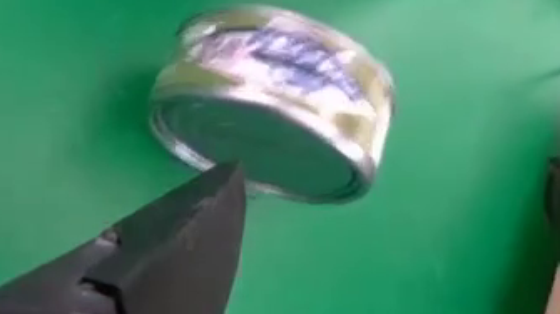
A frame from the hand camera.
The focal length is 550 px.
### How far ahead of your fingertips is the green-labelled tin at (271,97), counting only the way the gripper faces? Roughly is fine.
Still 5 cm.

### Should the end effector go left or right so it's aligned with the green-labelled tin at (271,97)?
Left, as far as I can tell.

